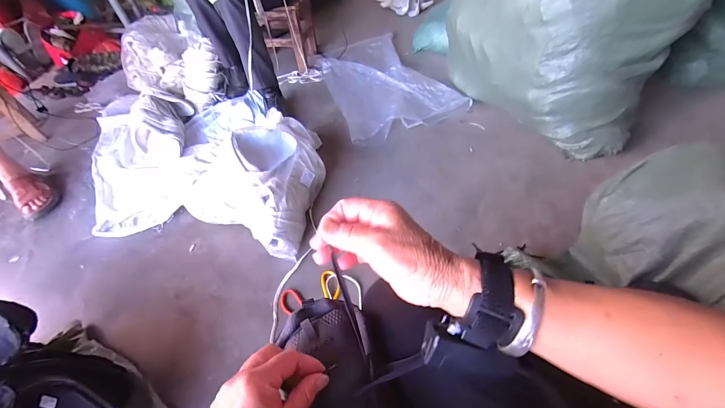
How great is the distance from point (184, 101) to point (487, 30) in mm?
1295

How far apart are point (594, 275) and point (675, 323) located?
0.750m

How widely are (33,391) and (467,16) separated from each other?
4.940 feet

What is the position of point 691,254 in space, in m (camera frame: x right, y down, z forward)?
(0.726, 0.111, 0.679)

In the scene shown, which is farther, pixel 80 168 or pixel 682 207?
pixel 80 168

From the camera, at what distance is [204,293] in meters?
0.876

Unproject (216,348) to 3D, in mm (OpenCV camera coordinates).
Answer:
(-373, 371, 789)

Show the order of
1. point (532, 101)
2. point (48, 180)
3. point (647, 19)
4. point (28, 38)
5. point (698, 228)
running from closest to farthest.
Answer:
point (698, 228)
point (647, 19)
point (532, 101)
point (48, 180)
point (28, 38)

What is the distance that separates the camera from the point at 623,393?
201mm

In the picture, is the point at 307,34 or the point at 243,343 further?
the point at 307,34

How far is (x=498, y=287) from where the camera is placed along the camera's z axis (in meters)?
0.215

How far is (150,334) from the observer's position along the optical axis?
82.1cm

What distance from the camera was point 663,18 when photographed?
2.687 feet

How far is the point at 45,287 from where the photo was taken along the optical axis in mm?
960

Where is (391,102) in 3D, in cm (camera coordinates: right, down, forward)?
(13.3, -45.8, 139.6)

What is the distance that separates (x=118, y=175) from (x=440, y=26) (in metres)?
1.631

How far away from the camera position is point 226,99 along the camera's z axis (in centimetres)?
151.0

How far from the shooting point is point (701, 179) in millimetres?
659

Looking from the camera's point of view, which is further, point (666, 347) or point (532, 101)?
point (532, 101)

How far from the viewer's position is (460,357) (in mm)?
247

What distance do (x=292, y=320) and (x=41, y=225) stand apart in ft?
4.285

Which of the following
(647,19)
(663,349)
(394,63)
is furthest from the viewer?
(394,63)

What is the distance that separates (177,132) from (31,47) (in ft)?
5.169
